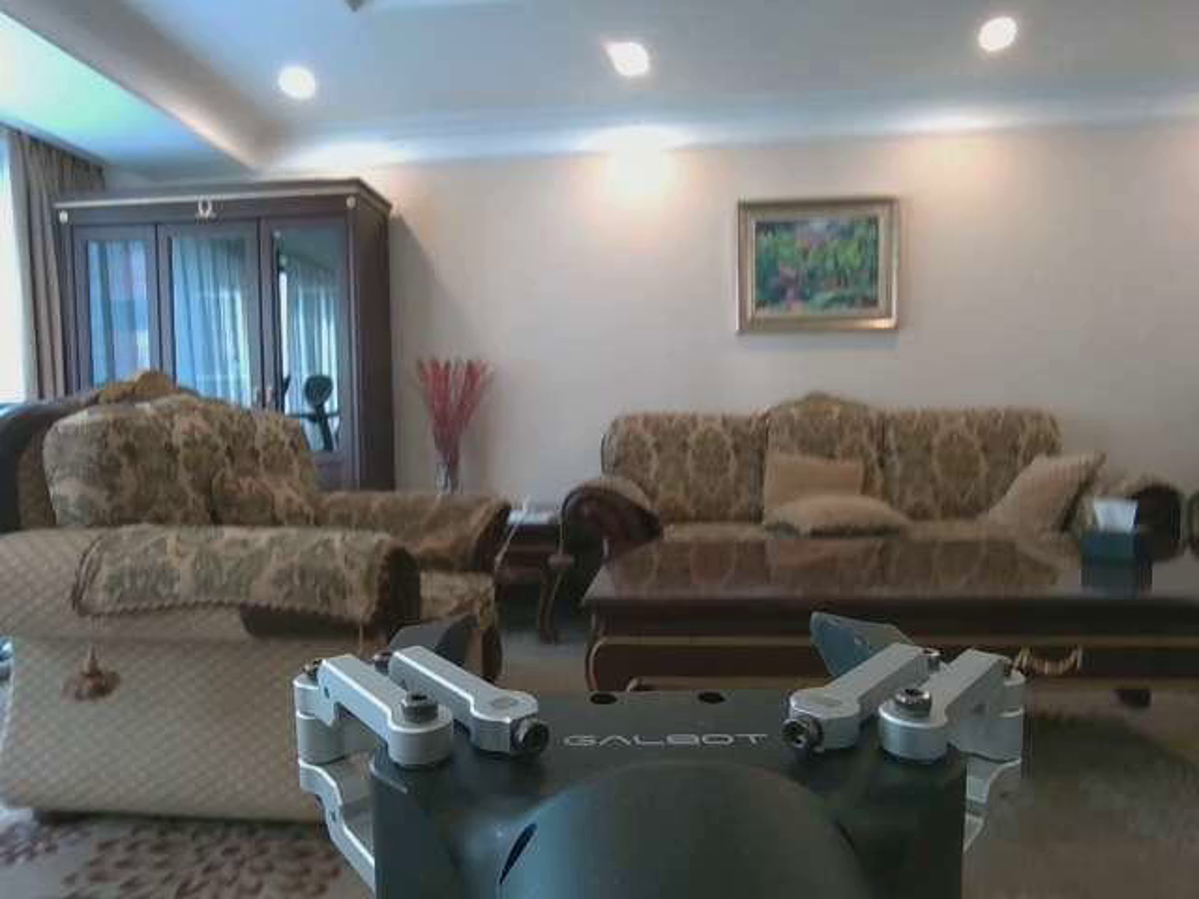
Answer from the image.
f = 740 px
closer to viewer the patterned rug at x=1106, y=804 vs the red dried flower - the patterned rug
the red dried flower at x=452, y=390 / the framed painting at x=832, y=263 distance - 200.5 cm
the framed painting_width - 76.6 cm
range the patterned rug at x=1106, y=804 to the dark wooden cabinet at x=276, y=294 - 362.5 cm
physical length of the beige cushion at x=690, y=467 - 72.6 cm
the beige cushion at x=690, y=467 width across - 50.6 cm
